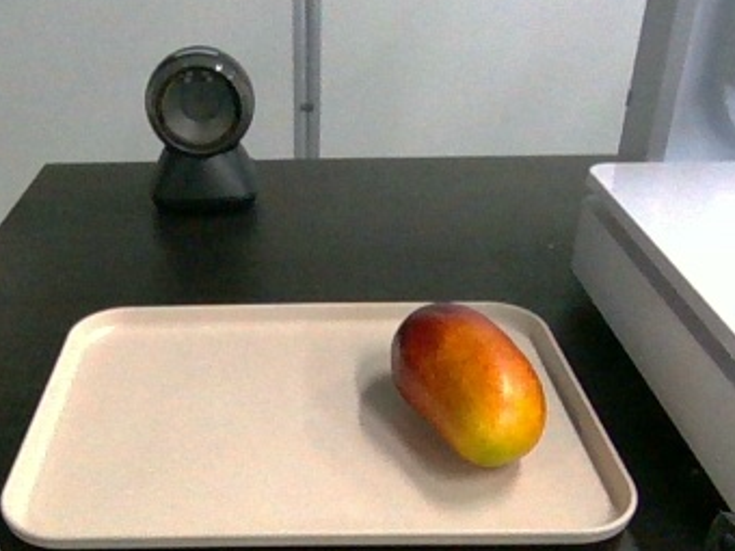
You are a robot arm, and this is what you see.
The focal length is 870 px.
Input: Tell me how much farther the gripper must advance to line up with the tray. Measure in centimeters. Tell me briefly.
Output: 32.4 centimeters.
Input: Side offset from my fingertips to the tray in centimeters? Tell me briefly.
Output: Roughly 5.3 centimeters left for the tray.
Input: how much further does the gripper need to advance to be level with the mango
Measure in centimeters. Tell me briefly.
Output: Around 29.7 centimeters forward.
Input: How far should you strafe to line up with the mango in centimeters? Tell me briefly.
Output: Just about 8.7 centimeters right.
